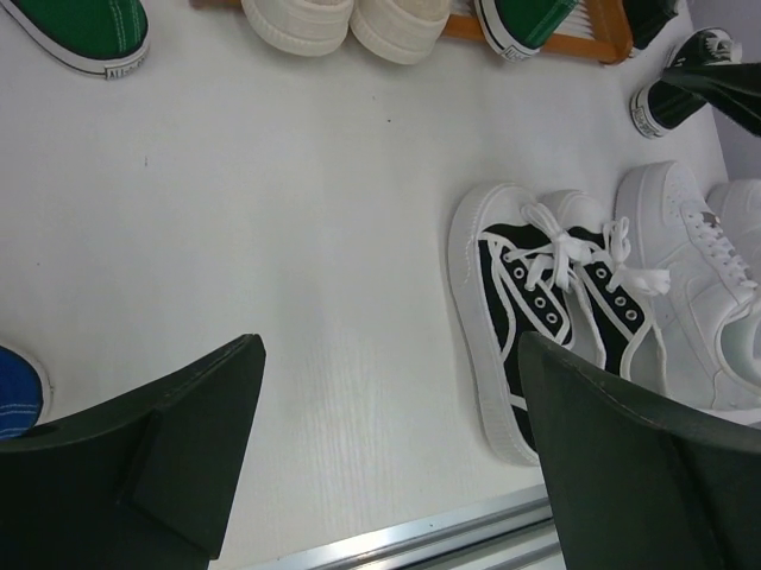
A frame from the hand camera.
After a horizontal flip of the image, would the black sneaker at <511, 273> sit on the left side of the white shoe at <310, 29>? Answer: Yes.
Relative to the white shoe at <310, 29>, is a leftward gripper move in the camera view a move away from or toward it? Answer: Toward.
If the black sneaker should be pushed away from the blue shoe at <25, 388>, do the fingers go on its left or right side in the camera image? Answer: Left.
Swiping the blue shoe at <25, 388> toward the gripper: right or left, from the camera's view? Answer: Right.
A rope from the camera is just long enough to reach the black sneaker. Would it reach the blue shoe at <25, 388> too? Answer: Yes.
